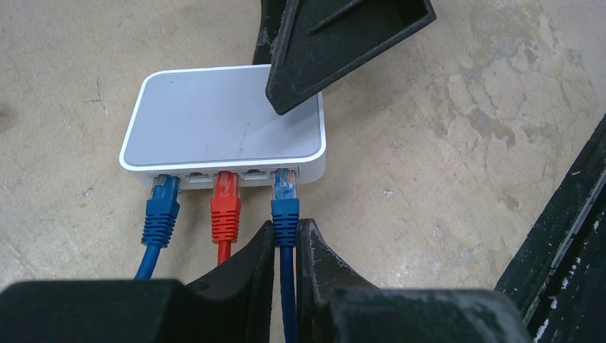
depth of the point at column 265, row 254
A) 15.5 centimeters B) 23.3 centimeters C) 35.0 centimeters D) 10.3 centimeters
D
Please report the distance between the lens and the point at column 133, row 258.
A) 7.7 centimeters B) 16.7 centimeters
B
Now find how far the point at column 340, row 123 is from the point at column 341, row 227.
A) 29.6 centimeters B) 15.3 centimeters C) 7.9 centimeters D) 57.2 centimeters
C
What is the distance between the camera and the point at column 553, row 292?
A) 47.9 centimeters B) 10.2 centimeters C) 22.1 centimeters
C
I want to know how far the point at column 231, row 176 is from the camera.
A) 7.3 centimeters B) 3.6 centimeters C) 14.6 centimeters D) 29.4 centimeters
C
